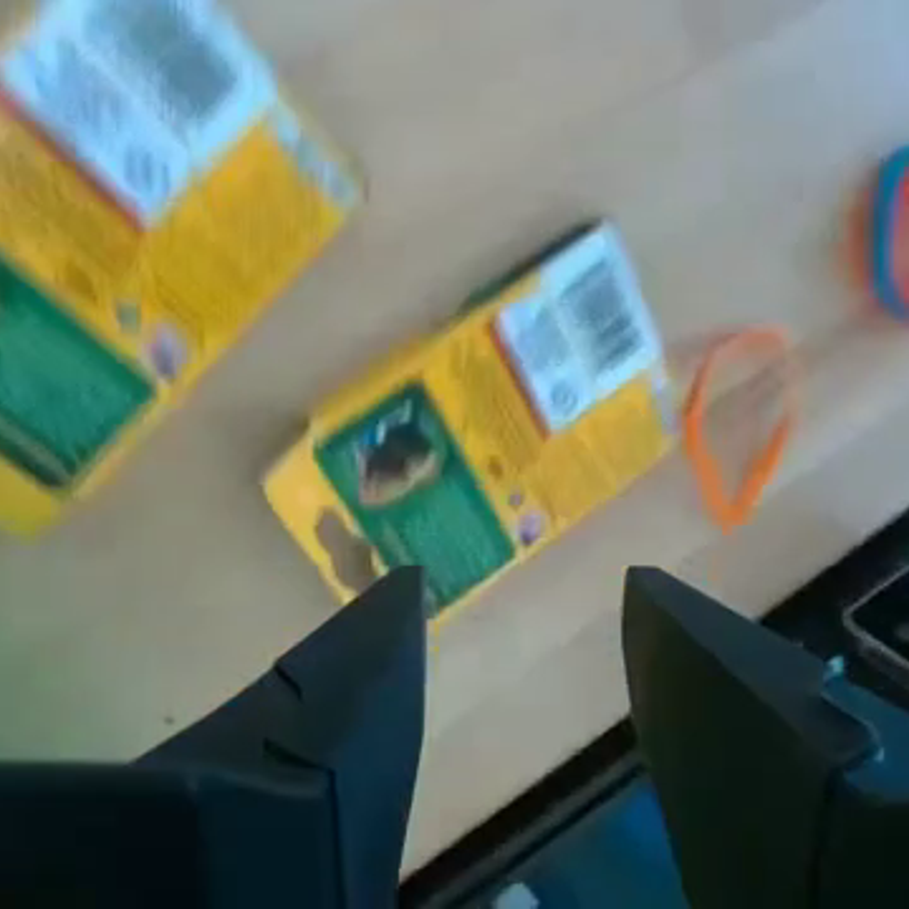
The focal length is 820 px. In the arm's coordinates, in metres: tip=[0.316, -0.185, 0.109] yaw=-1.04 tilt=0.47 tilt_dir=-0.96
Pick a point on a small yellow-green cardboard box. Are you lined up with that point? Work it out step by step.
Small yellow-green cardboard box: at (26, 273)
Going straight down, the gripper lands at: (287, 417)
Error right in the image ~ -0.054 m
Error up in the image ~ 0.039 m
Image right, in the arm's axes = (cos(yaw), sin(yaw)) = (cos(-1.04), sin(-1.04)) = (0.506, -0.862)
Image up, in the arm's axes = (-sin(yaw), cos(yaw)) = (0.862, 0.506)
Move = error right * image right + error up * image up = -0.054 * (0.506, -0.862) + 0.039 * (0.862, 0.506) = (0.006, 0.066) m
New position = tip + move = (0.316, -0.185) + (0.006, 0.066) = (0.322, -0.119) m
Distance to move = sqrt(0.006**2 + 0.066**2) = 0.066 m
Lined up (within 0.02 m)? 0.066 >= 0.02, so no
